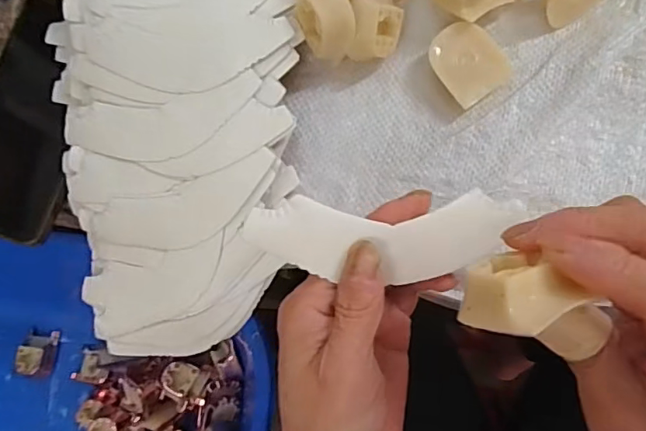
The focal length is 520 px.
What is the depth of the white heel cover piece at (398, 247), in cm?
22.1
